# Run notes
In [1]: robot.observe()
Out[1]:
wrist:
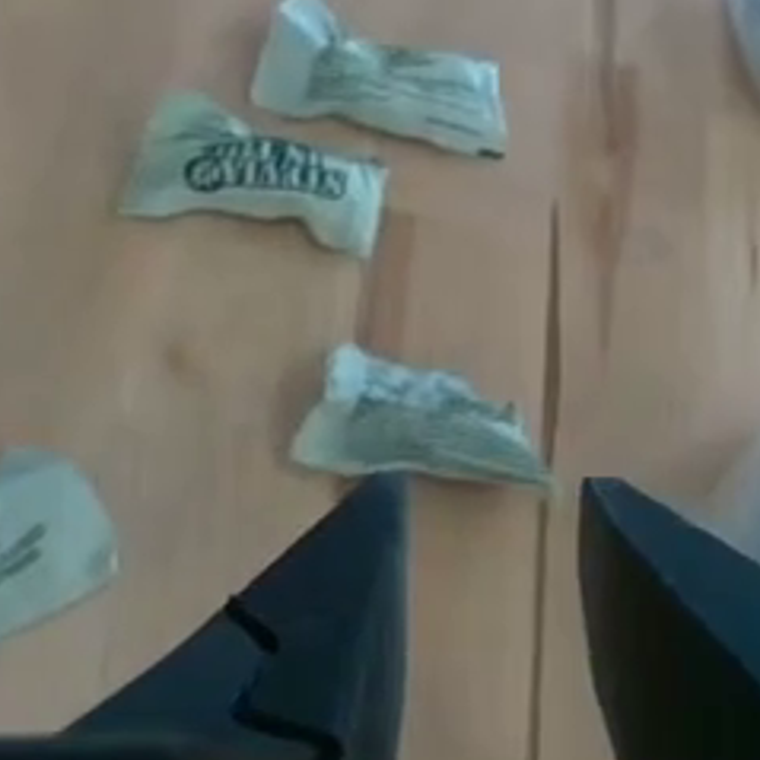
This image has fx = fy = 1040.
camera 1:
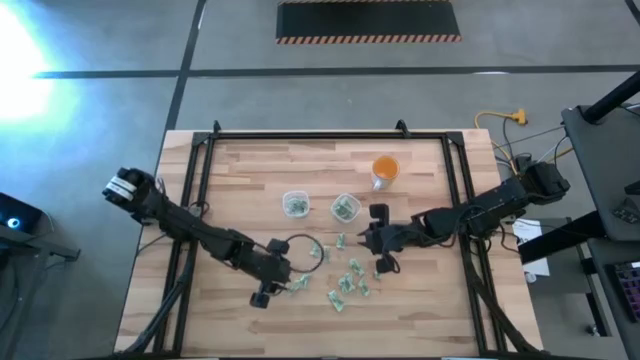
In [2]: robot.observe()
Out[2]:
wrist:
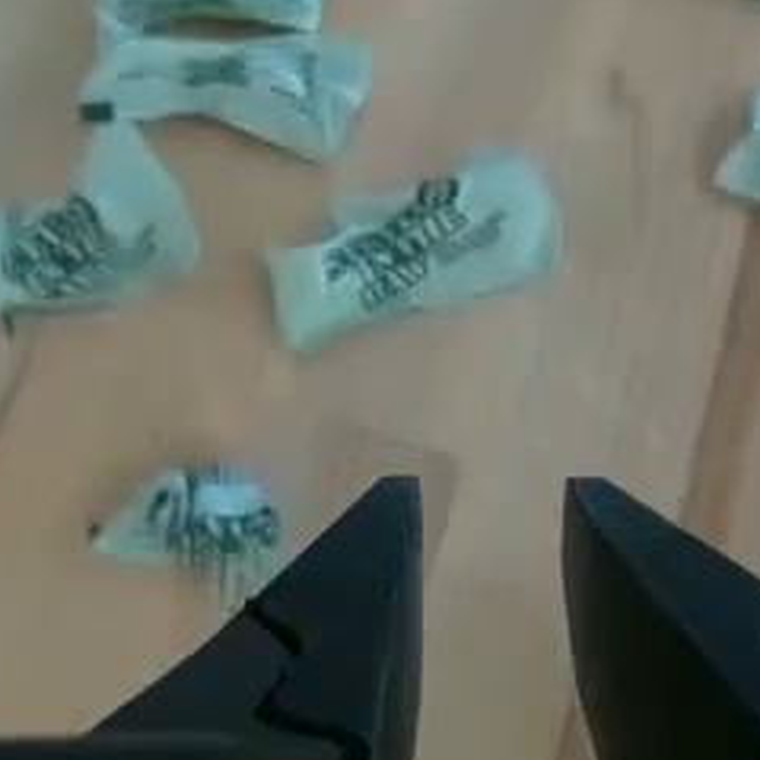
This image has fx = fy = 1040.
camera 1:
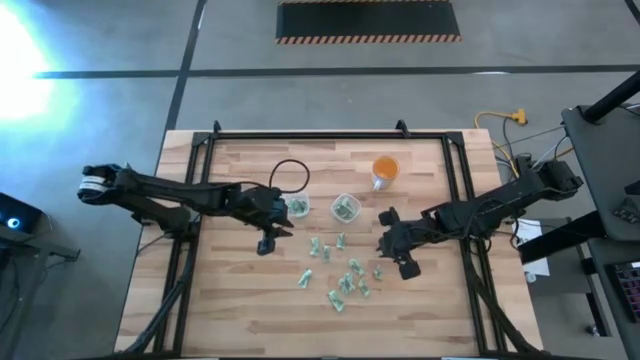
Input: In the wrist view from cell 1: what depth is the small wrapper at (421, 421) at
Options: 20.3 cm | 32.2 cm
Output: 20.3 cm
